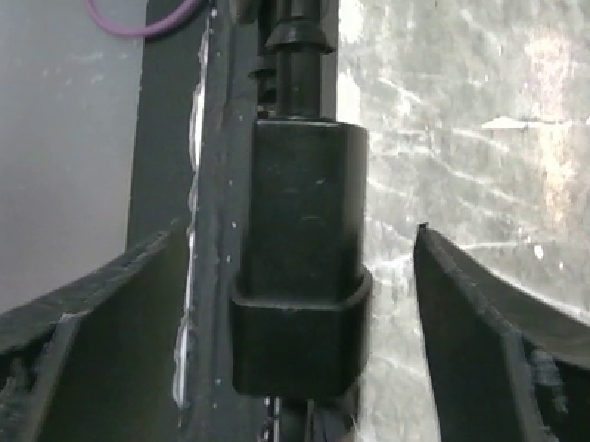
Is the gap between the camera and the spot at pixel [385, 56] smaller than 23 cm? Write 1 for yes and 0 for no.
0
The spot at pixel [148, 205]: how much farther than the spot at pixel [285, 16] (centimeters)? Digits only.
33.5
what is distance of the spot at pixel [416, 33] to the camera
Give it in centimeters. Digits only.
40.5
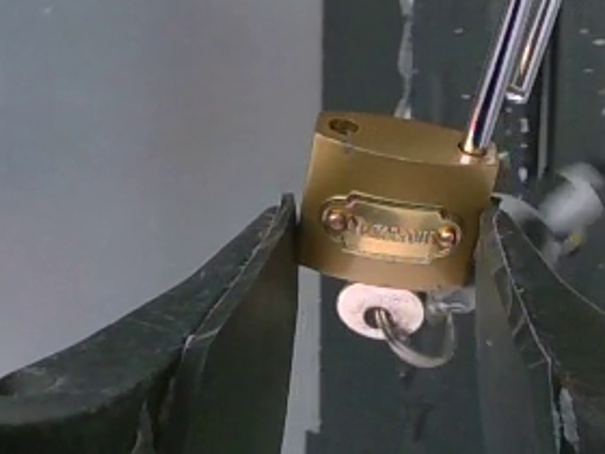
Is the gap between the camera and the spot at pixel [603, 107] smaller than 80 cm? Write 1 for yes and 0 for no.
1
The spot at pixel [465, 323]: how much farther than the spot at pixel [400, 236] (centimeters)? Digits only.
26.4
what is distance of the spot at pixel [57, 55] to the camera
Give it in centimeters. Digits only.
58.5
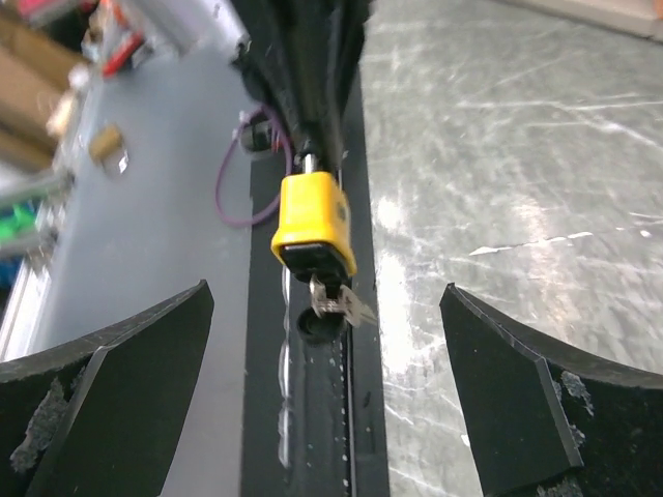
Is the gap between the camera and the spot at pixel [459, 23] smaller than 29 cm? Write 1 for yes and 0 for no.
0
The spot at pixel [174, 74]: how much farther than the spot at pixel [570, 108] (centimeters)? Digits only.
31.1
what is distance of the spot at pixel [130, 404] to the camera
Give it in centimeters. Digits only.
9.4
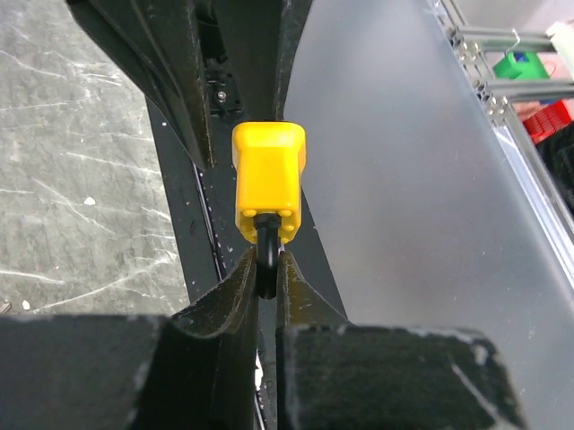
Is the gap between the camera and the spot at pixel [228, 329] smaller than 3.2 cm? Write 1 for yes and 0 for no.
0
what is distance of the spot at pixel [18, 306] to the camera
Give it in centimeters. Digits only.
29.7
